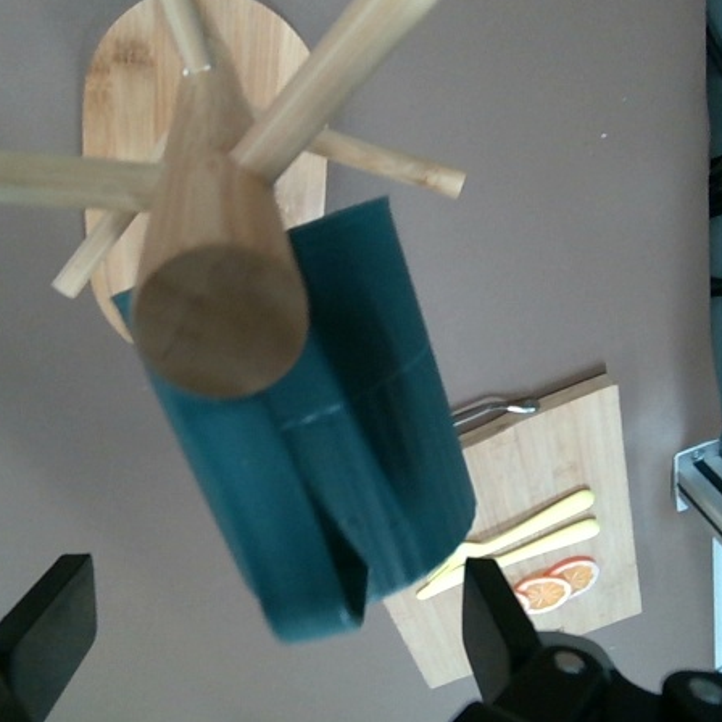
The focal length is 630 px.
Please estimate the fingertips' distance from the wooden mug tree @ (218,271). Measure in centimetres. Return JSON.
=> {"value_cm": 10.9}
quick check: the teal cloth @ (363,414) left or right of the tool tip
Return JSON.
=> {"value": "right"}
